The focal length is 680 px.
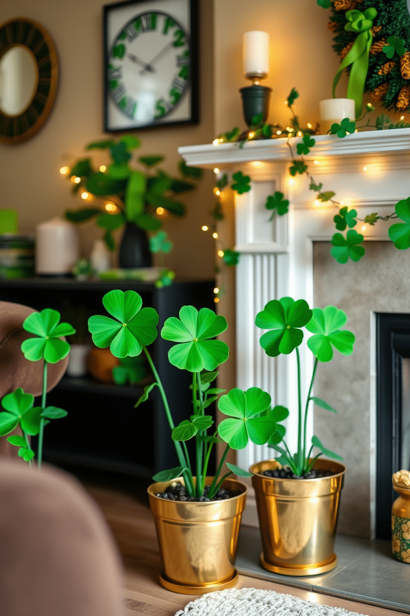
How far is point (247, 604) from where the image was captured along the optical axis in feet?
5.69

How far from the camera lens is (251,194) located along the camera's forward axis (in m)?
2.28

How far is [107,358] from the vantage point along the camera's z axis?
2730 mm

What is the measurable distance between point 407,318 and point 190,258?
1.10m

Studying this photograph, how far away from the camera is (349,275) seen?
2.17 m

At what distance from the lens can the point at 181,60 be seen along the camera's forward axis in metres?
2.86

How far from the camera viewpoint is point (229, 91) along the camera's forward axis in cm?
240

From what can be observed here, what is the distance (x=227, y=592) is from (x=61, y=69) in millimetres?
2520

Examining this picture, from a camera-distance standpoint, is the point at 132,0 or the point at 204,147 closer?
the point at 204,147

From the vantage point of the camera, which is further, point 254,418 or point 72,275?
point 72,275

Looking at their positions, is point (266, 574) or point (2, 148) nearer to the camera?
point (266, 574)

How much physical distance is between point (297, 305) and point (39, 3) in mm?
2335

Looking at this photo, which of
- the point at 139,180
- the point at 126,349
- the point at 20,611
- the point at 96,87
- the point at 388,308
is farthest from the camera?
the point at 96,87

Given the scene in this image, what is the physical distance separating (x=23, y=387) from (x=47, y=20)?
2.33m

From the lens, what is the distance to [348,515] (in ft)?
7.25

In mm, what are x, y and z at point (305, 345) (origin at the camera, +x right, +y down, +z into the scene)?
(331, 125, 2234)

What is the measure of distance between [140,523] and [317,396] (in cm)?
77

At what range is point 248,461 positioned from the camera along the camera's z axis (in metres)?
2.31

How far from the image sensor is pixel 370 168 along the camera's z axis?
2.05 metres

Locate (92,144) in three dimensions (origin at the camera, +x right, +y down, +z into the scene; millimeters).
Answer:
(-466, -676, 2796)

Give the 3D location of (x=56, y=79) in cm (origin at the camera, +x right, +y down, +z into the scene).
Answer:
(-72, -110, 326)

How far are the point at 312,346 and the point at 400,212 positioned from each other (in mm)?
448

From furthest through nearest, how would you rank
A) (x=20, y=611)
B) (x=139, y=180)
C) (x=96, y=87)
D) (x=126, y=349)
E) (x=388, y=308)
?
(x=96, y=87) > (x=139, y=180) > (x=388, y=308) > (x=126, y=349) > (x=20, y=611)
